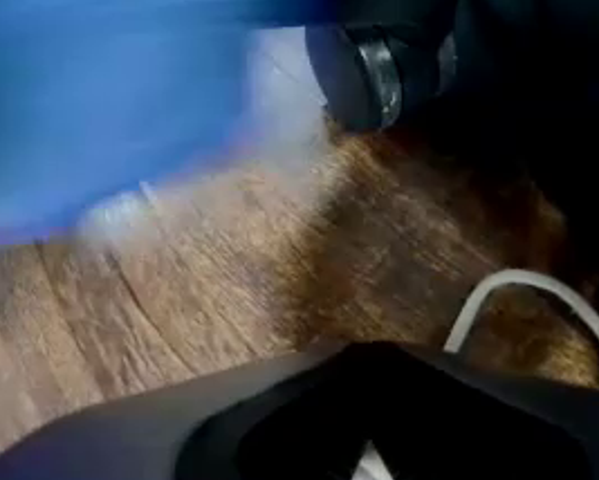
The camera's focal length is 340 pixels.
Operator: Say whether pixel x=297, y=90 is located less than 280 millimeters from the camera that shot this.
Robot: Yes.
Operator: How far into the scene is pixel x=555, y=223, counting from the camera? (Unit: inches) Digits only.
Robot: 5.3
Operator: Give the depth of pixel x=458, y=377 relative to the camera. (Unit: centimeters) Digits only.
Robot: 6.3
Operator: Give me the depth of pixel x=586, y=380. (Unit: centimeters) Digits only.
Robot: 11.3
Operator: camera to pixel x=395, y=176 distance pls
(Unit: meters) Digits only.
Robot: 0.150
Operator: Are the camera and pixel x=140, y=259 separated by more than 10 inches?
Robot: No.
